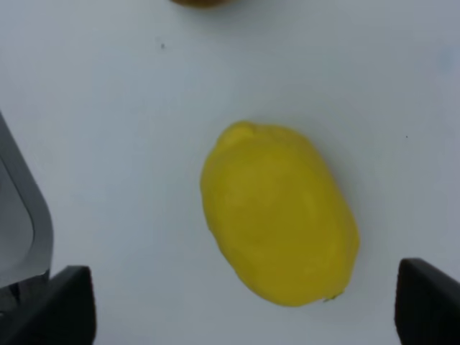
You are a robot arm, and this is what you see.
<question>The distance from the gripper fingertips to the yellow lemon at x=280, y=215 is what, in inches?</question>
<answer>I estimate 2.5 inches.</answer>
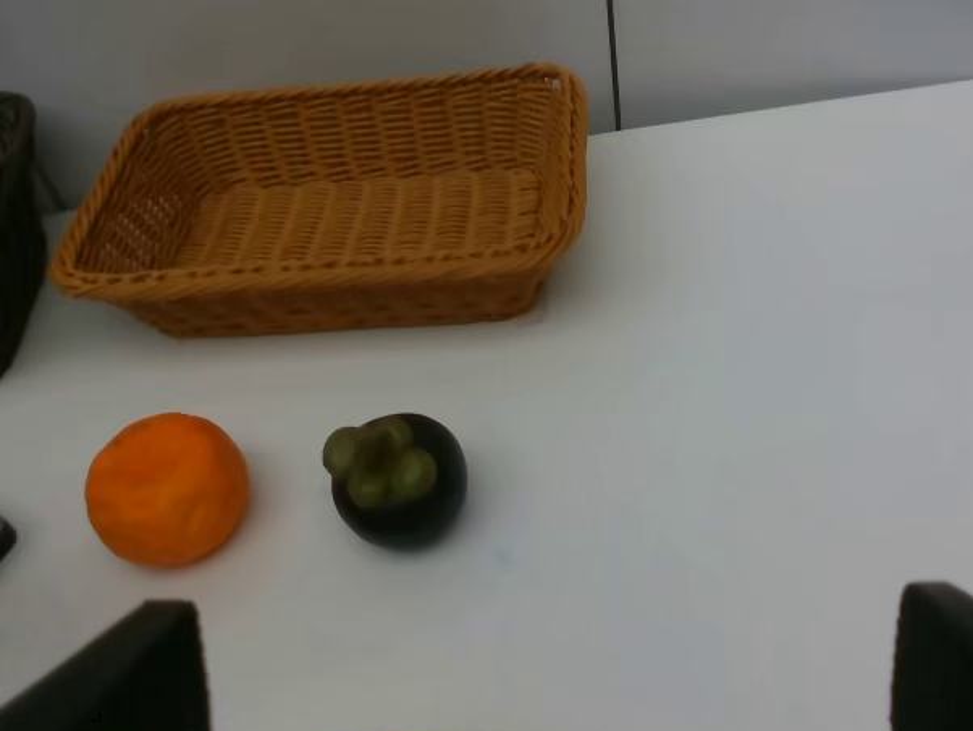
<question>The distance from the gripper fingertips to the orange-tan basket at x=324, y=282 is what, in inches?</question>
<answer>I estimate 15.9 inches.</answer>
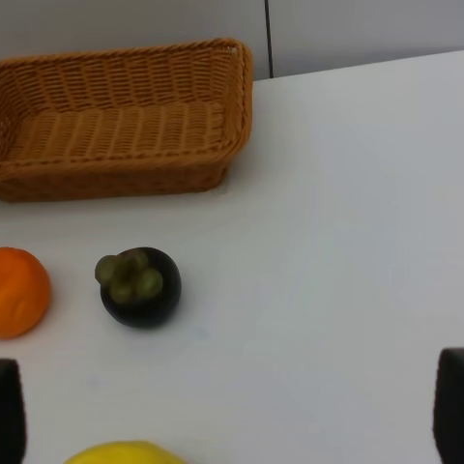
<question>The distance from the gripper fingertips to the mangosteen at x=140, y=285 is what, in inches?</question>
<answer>I estimate 12.0 inches.</answer>
